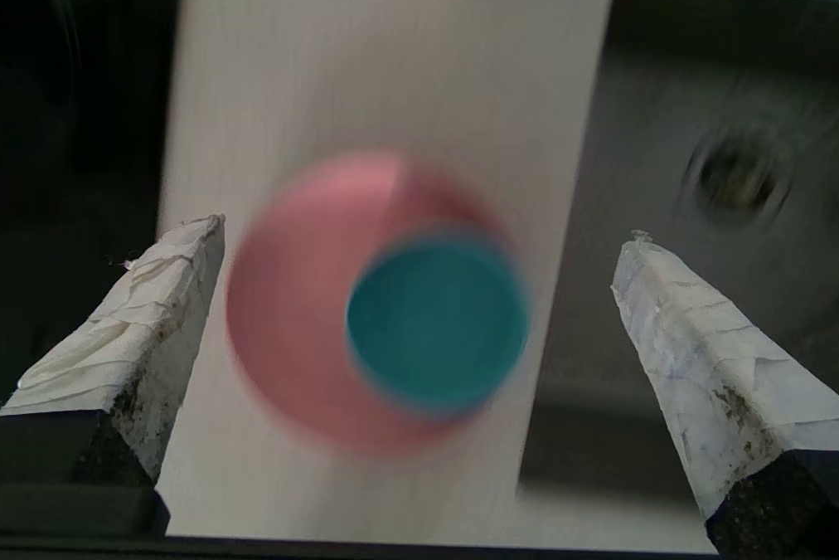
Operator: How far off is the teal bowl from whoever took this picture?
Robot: Around 36.4 centimetres.
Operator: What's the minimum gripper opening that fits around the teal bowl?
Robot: Around 12.1 centimetres.
